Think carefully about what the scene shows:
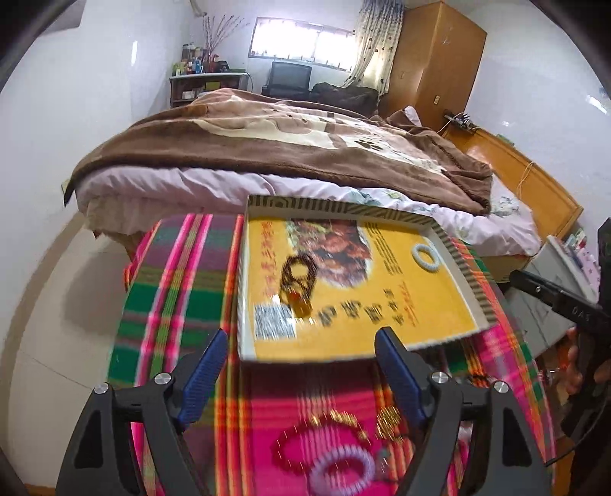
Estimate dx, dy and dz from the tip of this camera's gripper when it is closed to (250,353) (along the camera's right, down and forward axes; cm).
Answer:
(-4.7, 4.3, 6.7)

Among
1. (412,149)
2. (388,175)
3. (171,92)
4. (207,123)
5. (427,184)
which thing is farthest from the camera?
(171,92)

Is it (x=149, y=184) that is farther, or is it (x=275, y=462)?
(x=149, y=184)

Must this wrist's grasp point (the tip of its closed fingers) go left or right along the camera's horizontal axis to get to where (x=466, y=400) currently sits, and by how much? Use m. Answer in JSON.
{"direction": "right", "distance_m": 0.054}

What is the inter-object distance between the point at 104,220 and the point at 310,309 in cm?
58.4

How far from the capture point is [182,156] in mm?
475

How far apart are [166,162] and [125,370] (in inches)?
19.07

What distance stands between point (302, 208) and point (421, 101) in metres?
2.025

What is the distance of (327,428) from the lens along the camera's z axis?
16.3 cm

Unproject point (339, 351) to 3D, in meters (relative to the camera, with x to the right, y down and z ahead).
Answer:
(0.035, 0.081, 0.214)

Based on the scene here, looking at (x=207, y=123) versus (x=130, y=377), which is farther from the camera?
(x=207, y=123)

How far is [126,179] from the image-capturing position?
0.403m

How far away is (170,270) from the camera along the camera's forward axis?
24.1 cm

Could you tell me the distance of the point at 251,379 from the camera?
18.3cm

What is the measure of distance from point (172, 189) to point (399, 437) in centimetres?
58.1

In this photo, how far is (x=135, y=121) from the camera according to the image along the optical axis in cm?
119.6

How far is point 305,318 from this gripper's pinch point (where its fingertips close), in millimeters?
103

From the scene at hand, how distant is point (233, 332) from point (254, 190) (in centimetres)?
37.3

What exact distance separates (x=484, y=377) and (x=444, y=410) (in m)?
0.266

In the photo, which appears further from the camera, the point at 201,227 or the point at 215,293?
the point at 201,227

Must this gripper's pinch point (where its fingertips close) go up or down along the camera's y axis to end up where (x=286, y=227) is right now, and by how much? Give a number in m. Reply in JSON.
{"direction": "up", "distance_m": 0.090}

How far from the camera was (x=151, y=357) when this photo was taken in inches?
6.74

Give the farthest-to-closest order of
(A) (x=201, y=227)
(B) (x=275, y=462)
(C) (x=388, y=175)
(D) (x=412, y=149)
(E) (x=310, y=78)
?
1. (E) (x=310, y=78)
2. (D) (x=412, y=149)
3. (C) (x=388, y=175)
4. (A) (x=201, y=227)
5. (B) (x=275, y=462)

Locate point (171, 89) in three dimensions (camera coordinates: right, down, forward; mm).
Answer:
(-1268, -1709, 1508)

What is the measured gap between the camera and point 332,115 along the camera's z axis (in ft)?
4.610

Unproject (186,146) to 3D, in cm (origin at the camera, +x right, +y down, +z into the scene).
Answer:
(-31.7, -32.8, 52.4)

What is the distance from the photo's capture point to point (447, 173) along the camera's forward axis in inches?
38.33
